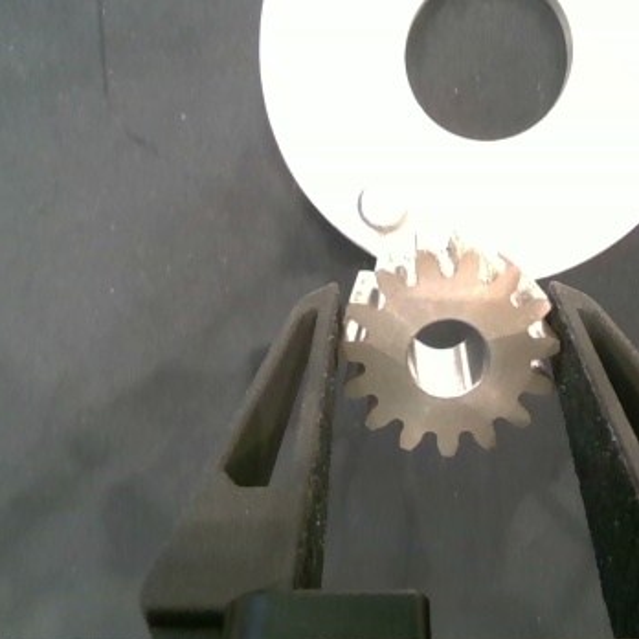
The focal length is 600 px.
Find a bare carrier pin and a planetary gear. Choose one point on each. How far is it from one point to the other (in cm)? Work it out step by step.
Bare carrier pin: at (381, 208), depth ≈ 18.2 cm
Planetary gear: at (448, 360), depth ≈ 12.3 cm
Difference across the image ≈ 4.6 cm
Depth difference = 18.2 - 12.3 = 5.9 cm
Total distance = √(difference across the image² + depth difference²) = √(4.6² + 5.9²) = 7.5 cm
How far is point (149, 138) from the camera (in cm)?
19.0
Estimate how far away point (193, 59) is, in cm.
18.5
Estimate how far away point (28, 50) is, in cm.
18.6
